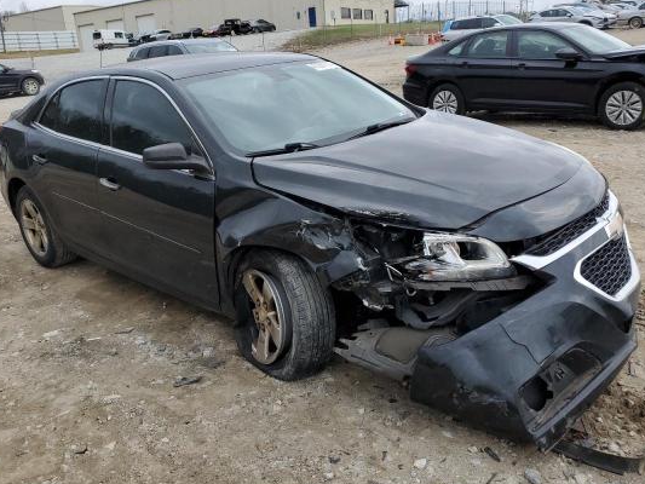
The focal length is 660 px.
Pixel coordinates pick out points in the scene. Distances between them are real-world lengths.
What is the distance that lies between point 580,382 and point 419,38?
102ft

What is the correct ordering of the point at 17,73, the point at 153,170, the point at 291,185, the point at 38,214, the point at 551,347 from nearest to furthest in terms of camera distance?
the point at 551,347 < the point at 291,185 < the point at 153,170 < the point at 38,214 < the point at 17,73

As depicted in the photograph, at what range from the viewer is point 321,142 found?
3.66 m

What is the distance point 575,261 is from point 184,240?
6.74 feet

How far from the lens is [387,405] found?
3233mm

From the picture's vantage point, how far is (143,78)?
407cm

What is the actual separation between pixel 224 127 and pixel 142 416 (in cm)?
158

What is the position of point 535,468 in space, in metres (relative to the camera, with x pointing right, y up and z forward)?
(0.87, -0.92, 2.74)

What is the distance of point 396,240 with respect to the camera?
116 inches

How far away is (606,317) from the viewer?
2.81 meters

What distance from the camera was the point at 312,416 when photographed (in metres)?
3.19

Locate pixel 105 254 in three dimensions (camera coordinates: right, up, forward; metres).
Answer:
(-1.47, -0.09, 4.49)

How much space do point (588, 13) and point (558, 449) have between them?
119 feet

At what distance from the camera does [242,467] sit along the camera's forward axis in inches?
114

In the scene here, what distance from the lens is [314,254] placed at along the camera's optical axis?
3065 mm

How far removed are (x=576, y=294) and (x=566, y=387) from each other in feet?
1.23

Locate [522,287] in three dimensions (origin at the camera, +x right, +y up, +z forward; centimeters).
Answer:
(82, -19, 274)

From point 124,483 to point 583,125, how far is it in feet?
29.0

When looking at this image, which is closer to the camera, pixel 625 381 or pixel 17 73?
pixel 625 381

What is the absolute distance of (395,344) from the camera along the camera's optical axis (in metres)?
2.94

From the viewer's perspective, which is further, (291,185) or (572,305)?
(291,185)

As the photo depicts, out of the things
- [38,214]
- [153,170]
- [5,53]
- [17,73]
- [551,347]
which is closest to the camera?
[551,347]

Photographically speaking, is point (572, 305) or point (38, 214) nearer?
point (572, 305)
